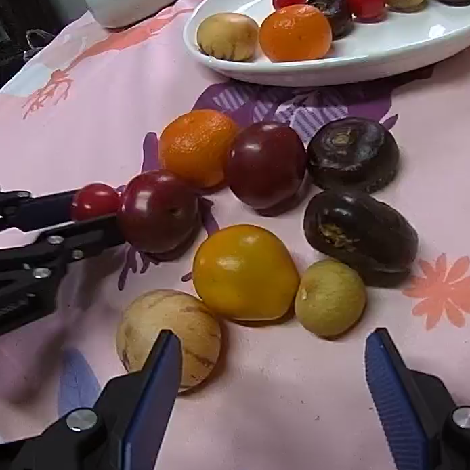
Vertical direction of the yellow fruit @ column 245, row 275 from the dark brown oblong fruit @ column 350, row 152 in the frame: down
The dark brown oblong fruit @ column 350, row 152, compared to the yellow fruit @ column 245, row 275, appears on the right side in the image.
